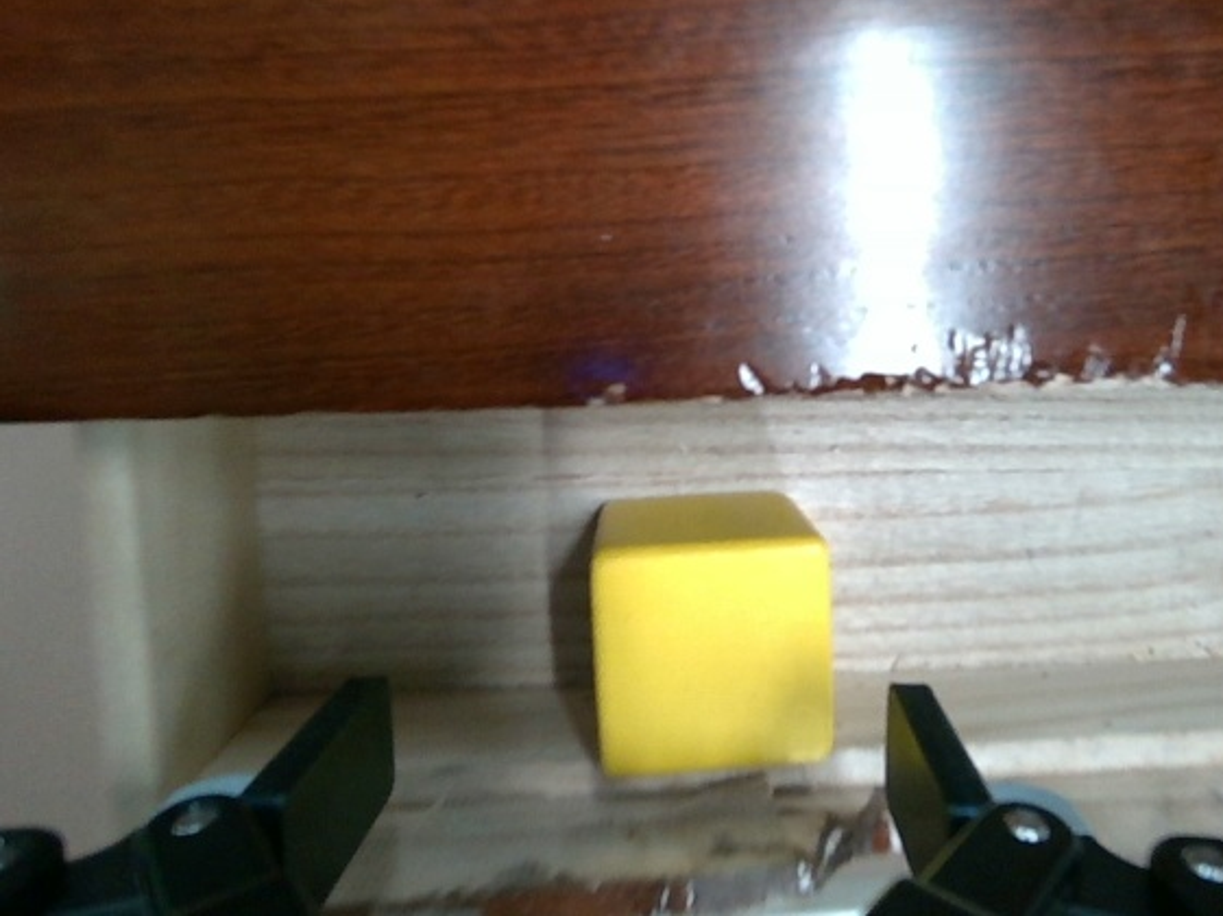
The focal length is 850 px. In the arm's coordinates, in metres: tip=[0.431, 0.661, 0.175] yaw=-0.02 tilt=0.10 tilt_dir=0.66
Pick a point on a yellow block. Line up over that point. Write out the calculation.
Yellow block: pixel (711, 629)
Where the gripper would land: (646, 685)
Error right in the image ~ 0.014 m
Error up in the image ~ 0.011 m
Image right, in the arm's axes = (cos(yaw), sin(yaw)) = (cos(-0.02), sin(-0.02)) = (1.000, -0.020)
Image up, in the arm's axes = (-sin(yaw), cos(yaw)) = (0.020, 1.000)
Move = error right * image right + error up * image up = 0.014 * (1.000, -0.020) + 0.011 * (0.020, 1.000) = (0.014, 0.011) m
Goal = tip + move = (0.431, 0.661) + (0.014, 0.011) = (0.445, 0.672) m
Length of the move = sqrt(0.014**2 + 0.011**2) = 0.018 m
Lined up already (within 0.02 m)? 0.018 < 0.02, so yes
